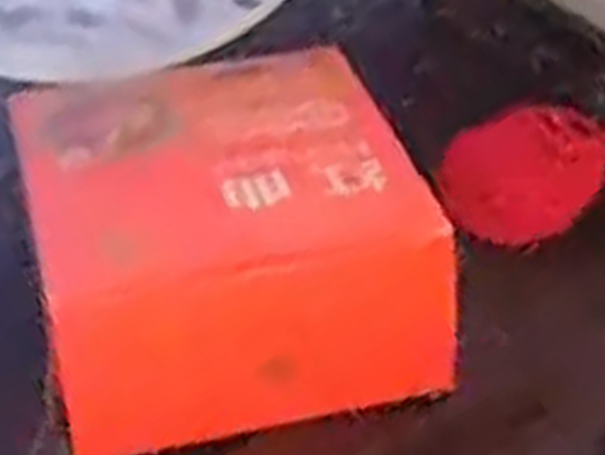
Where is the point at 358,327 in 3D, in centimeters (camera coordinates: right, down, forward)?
(1.7, 3.0, 45.8)

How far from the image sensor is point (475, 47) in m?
0.564

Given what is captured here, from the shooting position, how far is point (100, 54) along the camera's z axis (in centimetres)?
55.6

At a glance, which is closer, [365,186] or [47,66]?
[365,186]

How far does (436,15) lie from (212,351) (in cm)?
18.1

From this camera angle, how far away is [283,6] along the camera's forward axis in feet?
1.859

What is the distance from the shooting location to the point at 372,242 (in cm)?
45.8

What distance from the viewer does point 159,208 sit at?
0.461 meters

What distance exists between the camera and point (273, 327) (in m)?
0.454

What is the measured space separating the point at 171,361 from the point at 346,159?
8.5 cm

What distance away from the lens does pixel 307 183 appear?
1.533 feet

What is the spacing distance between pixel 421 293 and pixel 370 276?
0.017 meters

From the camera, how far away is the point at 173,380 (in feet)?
1.467

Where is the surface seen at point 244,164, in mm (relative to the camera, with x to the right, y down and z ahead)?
(-18, -20, 476)

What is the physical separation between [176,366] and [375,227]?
7.3 cm

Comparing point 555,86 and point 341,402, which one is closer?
point 341,402

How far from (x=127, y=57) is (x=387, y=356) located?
0.168 m

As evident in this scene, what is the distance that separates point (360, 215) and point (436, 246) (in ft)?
0.082

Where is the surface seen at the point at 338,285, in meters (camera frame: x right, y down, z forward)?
(0.011, 0.018, 0.456)

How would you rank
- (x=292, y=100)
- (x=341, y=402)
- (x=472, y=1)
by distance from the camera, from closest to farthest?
1. (x=341, y=402)
2. (x=292, y=100)
3. (x=472, y=1)

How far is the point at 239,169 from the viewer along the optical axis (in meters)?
0.475

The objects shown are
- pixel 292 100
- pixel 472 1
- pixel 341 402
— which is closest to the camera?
pixel 341 402

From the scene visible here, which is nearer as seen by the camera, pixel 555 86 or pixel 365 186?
pixel 365 186
